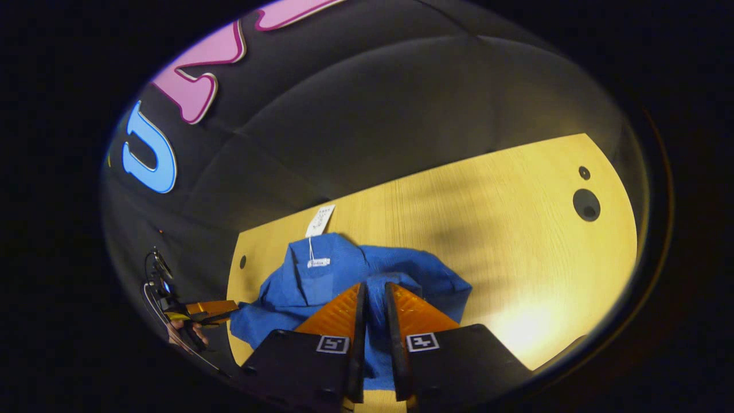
camera-to-paper tag at <320, 221> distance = 15.4 inches
camera-to-spot at <360, 202> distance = 14.6 inches
camera-to-spot at <354, 252> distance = 11.5 inches
